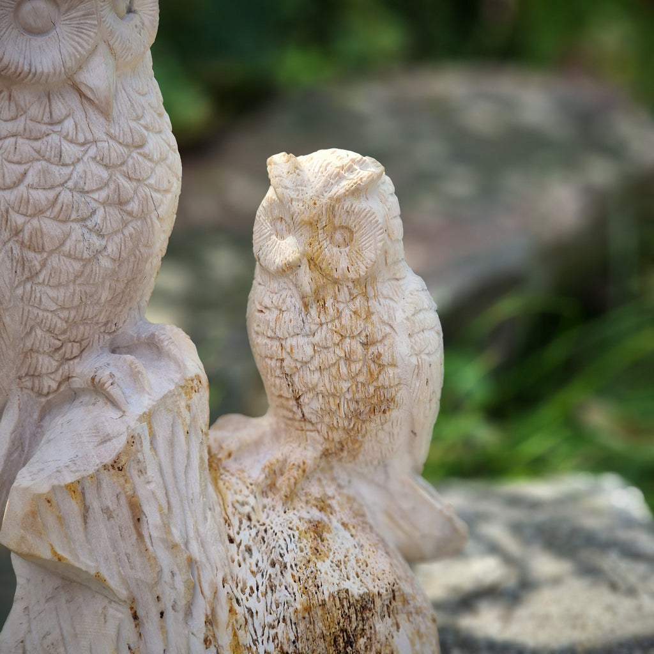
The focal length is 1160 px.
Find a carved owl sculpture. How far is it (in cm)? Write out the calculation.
Position in the image: (349, 343)
Edge pixels: (303, 156), (407, 555)
Size in pixels = sqrt((407 - 303)^2 + (555 - 156)^2) = 412 px
Actual size: about 10.0 cm
Distance from the camera = focal length * actual size / size in pixels = 1160 * 10.0 / 412 = 28.2 cm
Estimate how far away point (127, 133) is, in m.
0.263
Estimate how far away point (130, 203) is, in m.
0.266
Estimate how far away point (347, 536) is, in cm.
28.9
